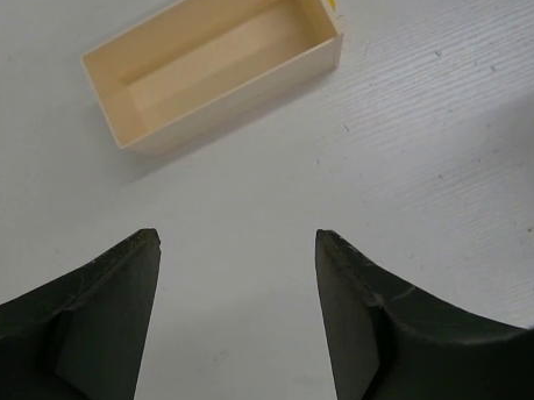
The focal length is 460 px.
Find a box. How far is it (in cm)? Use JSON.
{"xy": [213, 49], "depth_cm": 37.3}
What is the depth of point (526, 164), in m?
0.334
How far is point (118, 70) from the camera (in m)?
0.353
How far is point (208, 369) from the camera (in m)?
0.372
